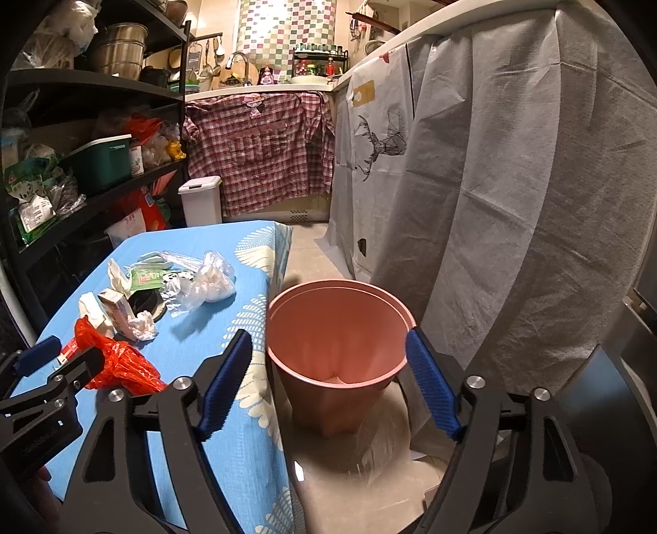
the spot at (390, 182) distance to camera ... 55.9 centimeters
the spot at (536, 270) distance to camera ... 19.6 centimeters
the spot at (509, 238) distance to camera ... 23.8 centimeters
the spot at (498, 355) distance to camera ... 24.8 centimeters
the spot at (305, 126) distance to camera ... 115.8 centimeters
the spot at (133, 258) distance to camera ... 47.7 centimeters
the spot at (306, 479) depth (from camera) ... 38.2 centimeters
